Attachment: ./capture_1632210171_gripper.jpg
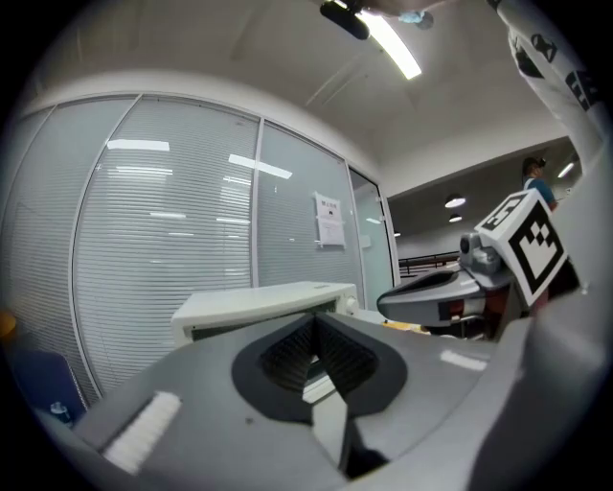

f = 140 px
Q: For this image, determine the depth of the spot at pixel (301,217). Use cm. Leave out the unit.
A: 107.6
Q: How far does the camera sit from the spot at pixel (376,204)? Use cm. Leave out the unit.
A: 207.6
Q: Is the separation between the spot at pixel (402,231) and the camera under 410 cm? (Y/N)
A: N.
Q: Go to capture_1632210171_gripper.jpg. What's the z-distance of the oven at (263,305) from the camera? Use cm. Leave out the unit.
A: 23.4
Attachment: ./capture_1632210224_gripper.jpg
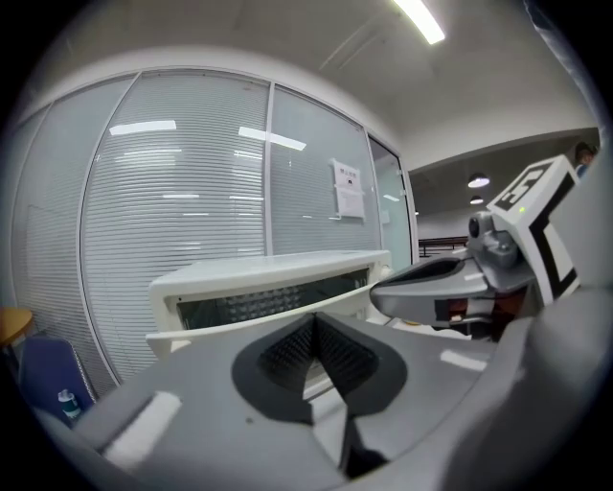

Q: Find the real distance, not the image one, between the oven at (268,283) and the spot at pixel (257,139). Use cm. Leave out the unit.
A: 93.0
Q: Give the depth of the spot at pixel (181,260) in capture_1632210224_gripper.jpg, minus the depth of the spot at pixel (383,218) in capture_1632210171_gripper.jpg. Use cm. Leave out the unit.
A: -155.8
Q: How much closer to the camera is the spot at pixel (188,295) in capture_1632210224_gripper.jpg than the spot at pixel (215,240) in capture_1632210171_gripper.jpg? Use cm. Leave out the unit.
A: 57.6
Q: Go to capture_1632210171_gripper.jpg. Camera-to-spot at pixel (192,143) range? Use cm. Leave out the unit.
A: 67.0
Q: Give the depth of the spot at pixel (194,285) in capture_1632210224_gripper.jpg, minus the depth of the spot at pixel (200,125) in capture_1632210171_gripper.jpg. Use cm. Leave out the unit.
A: -58.0
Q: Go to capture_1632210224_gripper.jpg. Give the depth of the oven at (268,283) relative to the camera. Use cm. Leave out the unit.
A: 16.5
